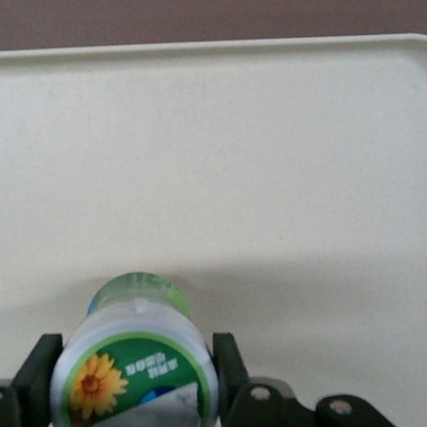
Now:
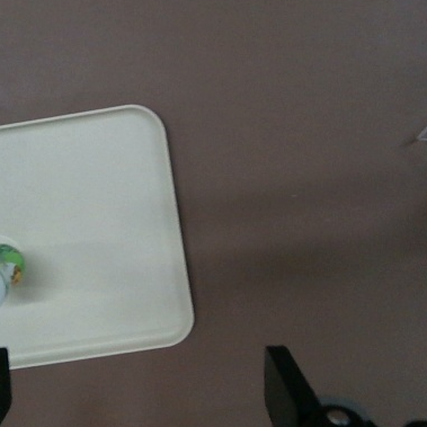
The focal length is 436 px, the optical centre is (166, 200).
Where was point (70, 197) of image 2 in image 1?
[280, 199]
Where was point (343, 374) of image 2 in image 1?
out of view
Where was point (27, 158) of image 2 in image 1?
[207, 114]
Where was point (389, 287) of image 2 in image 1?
out of view
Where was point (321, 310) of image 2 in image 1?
out of view
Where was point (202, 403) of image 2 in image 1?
out of view
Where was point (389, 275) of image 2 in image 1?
out of view
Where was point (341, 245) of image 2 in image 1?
out of view
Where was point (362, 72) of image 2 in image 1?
out of view
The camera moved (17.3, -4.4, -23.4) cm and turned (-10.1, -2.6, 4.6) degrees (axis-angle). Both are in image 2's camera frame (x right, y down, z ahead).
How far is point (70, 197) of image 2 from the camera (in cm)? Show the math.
Same point in image 1: (280, 199)
Lens distortion: small
With the camera's turn undone = (280, 199) rotated by (10.1, 2.6, -4.6) degrees = (300, 111)
Disparity in x = 300 - 70 = 230 px
Pixels from centre = 300 - 166 = 134 px
Depth = (focal length × move right - pixels from centre × move ahead) / disparity = (436 × 17.3 - 134 × (-23.4)) / 230 = (7542.8 - (-3135.6)) / 230 = 10678.4 / 230 = 46.4 cm
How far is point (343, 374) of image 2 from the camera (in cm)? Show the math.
Same point in image 1: out of view, so can't triangulate
Depth by eye ≈ 50.9 cm
